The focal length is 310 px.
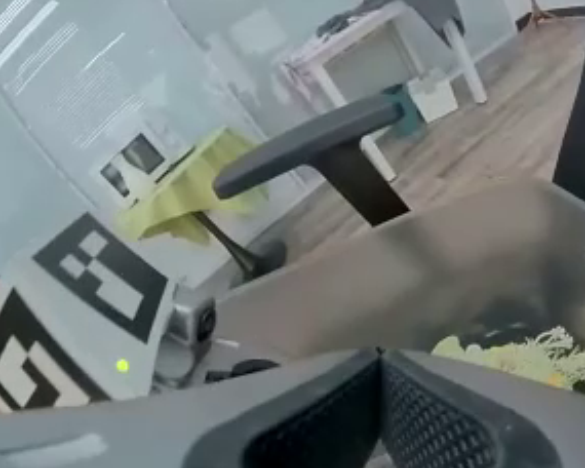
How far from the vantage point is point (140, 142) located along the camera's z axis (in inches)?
53.98

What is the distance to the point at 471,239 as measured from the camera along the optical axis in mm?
238

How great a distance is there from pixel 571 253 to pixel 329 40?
1.335 metres

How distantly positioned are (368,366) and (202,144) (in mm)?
1465

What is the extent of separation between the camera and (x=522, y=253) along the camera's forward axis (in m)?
0.228

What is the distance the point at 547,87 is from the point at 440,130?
0.648 meters

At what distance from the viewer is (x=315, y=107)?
177.0cm

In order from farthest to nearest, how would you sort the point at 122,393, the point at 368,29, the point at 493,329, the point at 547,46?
the point at 547,46 > the point at 368,29 > the point at 493,329 > the point at 122,393

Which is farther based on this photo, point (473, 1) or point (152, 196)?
point (473, 1)

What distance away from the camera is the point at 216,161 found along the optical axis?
1280 mm

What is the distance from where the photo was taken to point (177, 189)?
1.183 metres

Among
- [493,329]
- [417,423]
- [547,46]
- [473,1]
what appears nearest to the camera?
[417,423]

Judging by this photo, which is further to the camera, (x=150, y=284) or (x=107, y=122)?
(x=107, y=122)

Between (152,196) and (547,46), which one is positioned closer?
(152,196)

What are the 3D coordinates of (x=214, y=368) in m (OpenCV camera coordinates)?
(-0.043, 0.071, 0.166)

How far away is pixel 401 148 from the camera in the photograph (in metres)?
1.701

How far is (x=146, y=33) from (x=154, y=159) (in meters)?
0.820

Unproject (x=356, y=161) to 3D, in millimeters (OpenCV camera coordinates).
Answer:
(76, -90, 372)

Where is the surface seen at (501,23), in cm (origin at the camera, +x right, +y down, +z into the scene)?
(157.6, -168.7, 174.1)

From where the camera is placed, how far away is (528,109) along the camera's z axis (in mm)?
1141

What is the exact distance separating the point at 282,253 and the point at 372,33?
146.7 cm

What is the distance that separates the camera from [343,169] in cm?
37.8

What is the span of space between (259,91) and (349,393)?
1961 millimetres
